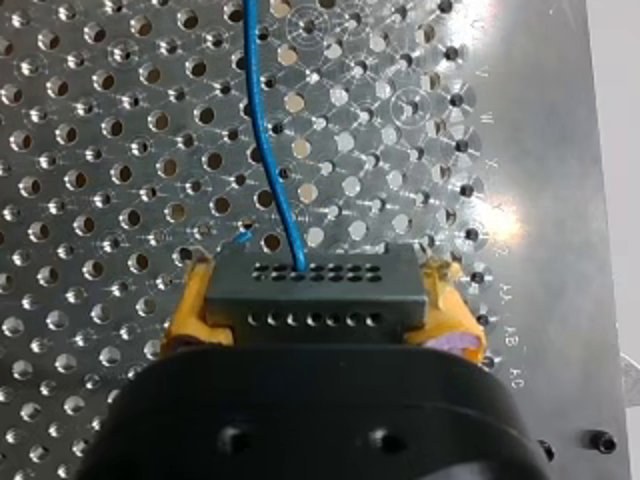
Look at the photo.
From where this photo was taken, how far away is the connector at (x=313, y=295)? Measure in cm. 11 centimetres.
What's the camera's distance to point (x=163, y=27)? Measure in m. 0.26 metres.
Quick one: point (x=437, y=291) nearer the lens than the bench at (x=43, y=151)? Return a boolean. True
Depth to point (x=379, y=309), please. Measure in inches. 4 inches.
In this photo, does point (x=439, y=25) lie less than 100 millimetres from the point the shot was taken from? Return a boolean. False
